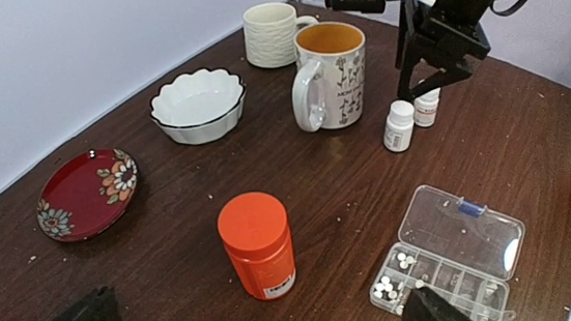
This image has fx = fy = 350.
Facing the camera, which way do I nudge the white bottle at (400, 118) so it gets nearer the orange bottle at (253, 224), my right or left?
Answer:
Right
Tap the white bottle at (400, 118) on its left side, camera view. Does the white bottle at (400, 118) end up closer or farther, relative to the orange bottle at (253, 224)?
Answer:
Farther
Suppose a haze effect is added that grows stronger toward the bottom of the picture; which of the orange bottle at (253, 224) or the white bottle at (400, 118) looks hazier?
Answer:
The orange bottle
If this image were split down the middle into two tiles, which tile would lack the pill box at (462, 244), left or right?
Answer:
Left
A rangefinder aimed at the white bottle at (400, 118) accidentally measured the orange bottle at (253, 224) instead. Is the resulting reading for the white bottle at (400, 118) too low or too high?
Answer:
Too low
